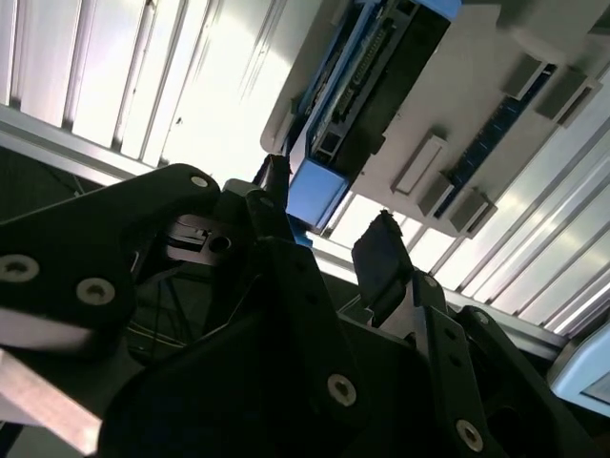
- Camera-wise, the spot at (147,199) or the spot at (511,131), which is closer? Reply in plain English.
- Of the spot at (147,199) and the spot at (511,131), the shallower in depth is the spot at (147,199).
- Camera-wise, the spot at (163,242) or the spot at (218,145), which is closer? Reply in plain English.
- Of the spot at (163,242) and the spot at (218,145), the shallower in depth is the spot at (163,242).
- Camera-wise, the spot at (600,134) or the spot at (257,348), which is closer? Reply in plain English.
- Of the spot at (600,134) and the spot at (257,348), the shallower in depth is the spot at (257,348).
- What distance is the spot at (131,289) from the camera at? No need to be exact. Reply in plain English.
- The spot at (131,289) is at a depth of 7 centimeters.
- What is the true 3D distance from the spot at (131,289) to the spot at (218,145)? No need to be exact. Reply in plain English.
- The vector from the spot at (131,289) to the spot at (218,145) has a length of 27 centimeters.
